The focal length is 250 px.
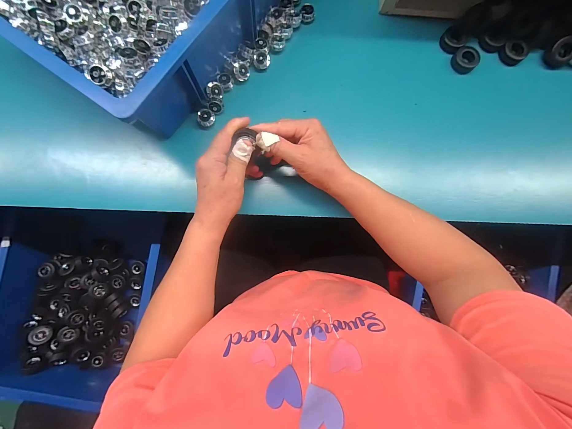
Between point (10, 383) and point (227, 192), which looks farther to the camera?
point (10, 383)

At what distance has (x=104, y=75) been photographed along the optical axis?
0.984 feet

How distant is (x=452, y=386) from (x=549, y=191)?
14.63 inches

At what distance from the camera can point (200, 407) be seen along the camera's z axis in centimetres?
17.6

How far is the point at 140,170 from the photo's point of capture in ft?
1.190

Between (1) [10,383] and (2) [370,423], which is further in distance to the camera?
(1) [10,383]

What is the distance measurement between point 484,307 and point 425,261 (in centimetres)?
7.4

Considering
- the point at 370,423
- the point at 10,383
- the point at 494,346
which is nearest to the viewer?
the point at 370,423

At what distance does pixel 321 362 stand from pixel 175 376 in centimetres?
12.0

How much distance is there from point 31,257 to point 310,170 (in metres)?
0.624

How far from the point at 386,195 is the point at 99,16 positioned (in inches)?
18.97

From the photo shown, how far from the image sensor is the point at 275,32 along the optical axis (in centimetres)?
38.9

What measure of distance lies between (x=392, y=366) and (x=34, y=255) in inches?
27.62

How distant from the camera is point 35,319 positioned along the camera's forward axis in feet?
1.741

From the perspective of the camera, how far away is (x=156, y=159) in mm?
365

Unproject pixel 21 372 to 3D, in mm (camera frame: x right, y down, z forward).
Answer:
(-533, 320, 498)

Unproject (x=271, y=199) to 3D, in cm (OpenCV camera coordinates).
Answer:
(-2.2, -2.3, 37.3)

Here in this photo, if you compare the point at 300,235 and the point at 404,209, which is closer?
the point at 404,209

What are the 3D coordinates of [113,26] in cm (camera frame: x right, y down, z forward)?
(-23.2, -25.3, 33.2)

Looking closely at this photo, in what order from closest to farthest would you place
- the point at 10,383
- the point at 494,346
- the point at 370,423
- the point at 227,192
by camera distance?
1. the point at 370,423
2. the point at 494,346
3. the point at 227,192
4. the point at 10,383

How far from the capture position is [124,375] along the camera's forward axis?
0.260 meters

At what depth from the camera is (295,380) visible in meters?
0.183

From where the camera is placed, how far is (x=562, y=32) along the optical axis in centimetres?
41.4
